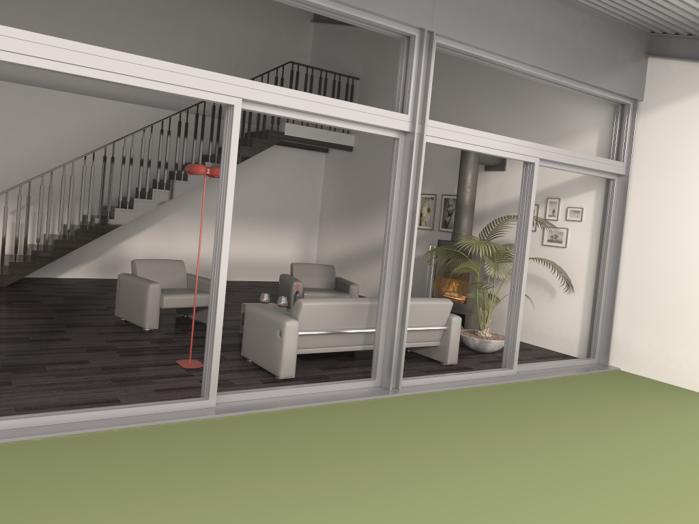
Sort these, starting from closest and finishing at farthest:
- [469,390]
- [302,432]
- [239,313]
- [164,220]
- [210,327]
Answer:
[302,432] < [210,327] < [469,390] < [239,313] < [164,220]

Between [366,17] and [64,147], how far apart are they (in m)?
6.89

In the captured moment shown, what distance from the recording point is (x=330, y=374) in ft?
18.2

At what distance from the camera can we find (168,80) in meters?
3.93

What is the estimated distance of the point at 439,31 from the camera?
510 centimetres

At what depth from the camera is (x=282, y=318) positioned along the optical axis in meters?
5.20

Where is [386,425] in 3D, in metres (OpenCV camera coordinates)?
(0.27, 1.34, 4.34)

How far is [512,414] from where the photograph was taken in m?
4.88

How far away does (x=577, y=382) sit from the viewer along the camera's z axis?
6.14 meters

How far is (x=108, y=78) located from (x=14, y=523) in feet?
8.16

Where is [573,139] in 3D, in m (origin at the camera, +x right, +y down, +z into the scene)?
(2.81, -1.25, 7.61)

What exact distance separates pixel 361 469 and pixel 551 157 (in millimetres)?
3906

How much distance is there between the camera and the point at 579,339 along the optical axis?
7372 millimetres

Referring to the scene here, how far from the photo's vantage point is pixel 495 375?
5956mm

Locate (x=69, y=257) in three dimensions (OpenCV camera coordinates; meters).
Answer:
(-4.59, 0.31, 9.94)

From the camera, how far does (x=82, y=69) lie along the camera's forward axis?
3648 millimetres

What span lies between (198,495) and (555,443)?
2561 millimetres

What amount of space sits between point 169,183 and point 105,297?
7.25 ft

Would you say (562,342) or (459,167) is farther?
(459,167)

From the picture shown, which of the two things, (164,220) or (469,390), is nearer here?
(469,390)

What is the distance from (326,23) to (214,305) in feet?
31.8

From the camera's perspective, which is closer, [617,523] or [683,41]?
[617,523]

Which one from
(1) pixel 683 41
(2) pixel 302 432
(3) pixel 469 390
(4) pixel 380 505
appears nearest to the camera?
(4) pixel 380 505
